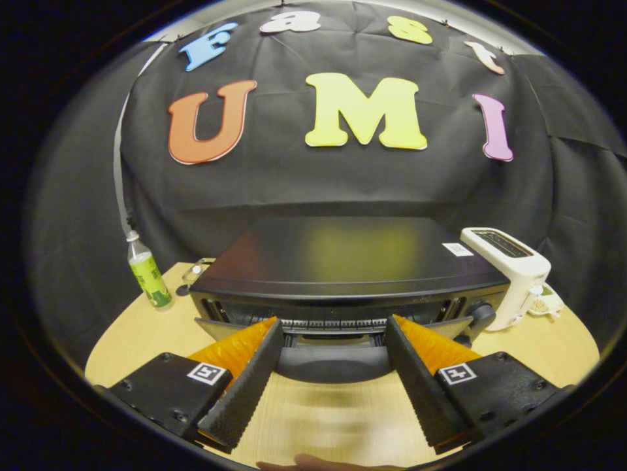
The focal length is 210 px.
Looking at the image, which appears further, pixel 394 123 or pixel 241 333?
pixel 394 123

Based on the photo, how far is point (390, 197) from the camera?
20.67 inches

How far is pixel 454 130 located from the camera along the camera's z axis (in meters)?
0.468

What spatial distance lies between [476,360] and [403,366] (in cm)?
4.3

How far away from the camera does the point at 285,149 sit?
516mm

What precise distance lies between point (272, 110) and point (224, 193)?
296 mm

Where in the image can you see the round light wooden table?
[135,340]

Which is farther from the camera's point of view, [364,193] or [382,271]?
[364,193]

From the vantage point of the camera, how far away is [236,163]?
524 millimetres

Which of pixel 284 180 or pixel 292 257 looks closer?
pixel 292 257

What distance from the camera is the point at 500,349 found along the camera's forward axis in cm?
20.7

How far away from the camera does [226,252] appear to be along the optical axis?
247 mm

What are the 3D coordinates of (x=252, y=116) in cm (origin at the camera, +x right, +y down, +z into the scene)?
(-18.0, -38.0, 49.1)

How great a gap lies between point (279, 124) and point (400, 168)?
1.147 feet

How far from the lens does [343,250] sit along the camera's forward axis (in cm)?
23.4

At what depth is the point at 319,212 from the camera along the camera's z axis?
1.794 ft

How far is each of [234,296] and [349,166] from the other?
46.6 centimetres

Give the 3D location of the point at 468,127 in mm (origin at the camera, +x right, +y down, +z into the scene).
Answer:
(472, -406, 455)
